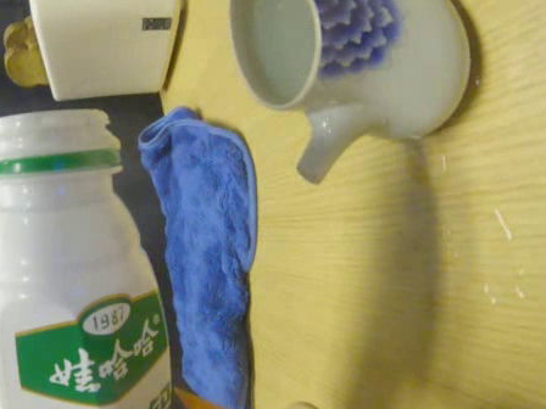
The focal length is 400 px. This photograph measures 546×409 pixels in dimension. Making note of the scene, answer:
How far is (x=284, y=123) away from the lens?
29.1 cm

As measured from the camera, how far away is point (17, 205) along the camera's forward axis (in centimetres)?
7.4

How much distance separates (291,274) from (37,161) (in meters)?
0.259

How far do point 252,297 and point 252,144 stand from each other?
0.540 feet

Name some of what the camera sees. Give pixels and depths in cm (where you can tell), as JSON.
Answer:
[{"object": "toaster", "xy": [101, 23], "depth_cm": 32.8}, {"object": "teapot", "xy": [363, 48]}, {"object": "bottle", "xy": [71, 321], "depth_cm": 7.3}, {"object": "blue cloth", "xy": [205, 248]}, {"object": "table", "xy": [461, 297]}]

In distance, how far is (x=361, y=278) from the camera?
9.30 inches

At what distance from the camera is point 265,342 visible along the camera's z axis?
35.7cm

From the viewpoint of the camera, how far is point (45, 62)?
36.0cm

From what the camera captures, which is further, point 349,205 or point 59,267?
point 349,205

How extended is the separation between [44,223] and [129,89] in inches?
18.60

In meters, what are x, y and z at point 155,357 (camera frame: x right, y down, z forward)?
(-0.029, 0.048, 0.096)

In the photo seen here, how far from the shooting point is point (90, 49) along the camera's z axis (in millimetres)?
367

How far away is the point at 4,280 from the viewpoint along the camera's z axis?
0.070 metres

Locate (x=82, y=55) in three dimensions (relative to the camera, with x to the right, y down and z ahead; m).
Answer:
(-0.194, -0.198, 0.373)

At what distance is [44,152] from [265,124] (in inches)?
9.89

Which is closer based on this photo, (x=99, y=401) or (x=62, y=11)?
(x=99, y=401)

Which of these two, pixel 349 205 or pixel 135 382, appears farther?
pixel 349 205

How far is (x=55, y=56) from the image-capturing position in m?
0.355
